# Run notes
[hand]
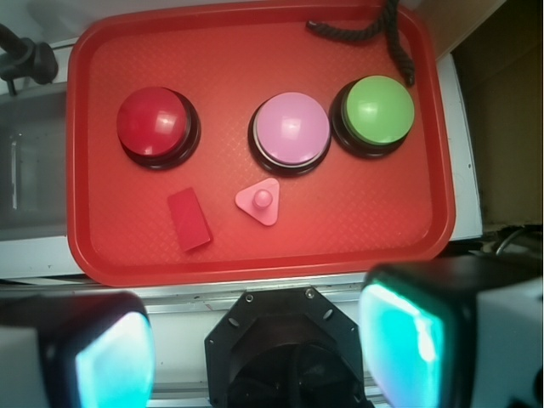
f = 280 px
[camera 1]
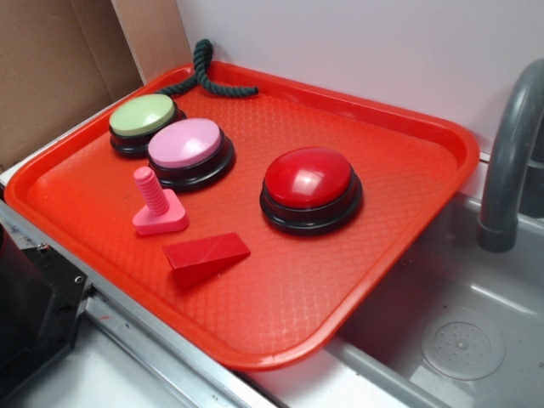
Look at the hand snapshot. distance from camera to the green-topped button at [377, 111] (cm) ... 27.5
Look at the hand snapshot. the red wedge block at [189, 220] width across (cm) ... 3.3
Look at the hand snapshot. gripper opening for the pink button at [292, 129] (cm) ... 7.5
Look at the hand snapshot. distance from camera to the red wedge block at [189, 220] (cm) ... 29.0
